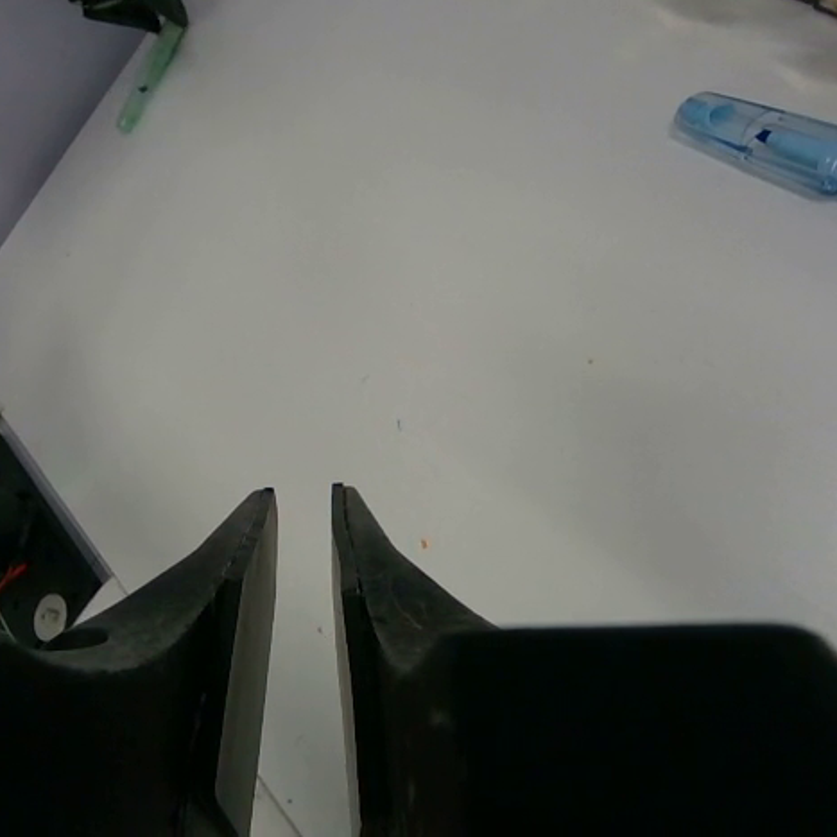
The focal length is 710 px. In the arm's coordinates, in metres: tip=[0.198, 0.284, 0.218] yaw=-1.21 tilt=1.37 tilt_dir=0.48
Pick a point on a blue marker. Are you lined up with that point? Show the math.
Blue marker: at (809, 155)
Where the gripper would land, going straight down: (555, 630)
Error right in the image ≈ 0.141 m
Error up in the image ≈ 0.178 m
Image right, in the arm's axes = (cos(yaw), sin(yaw)) = (cos(-1.21), sin(-1.21)) = (0.353, -0.936)
Image up, in the arm's axes = (-sin(yaw), cos(yaw)) = (0.936, 0.353)
Move = error right × image right + error up × image up = 0.141 × (0.353, -0.936) + 0.178 × (0.936, 0.353) = (0.216, -0.069) m
Target = tip + move = (0.198, 0.284) + (0.216, -0.069) = (0.414, 0.215) m
Distance to move = √(0.216² + (-0.069)²) = 0.227 m
Lined up (within 0.02 m)? 0.227 ≥ 0.02, so no
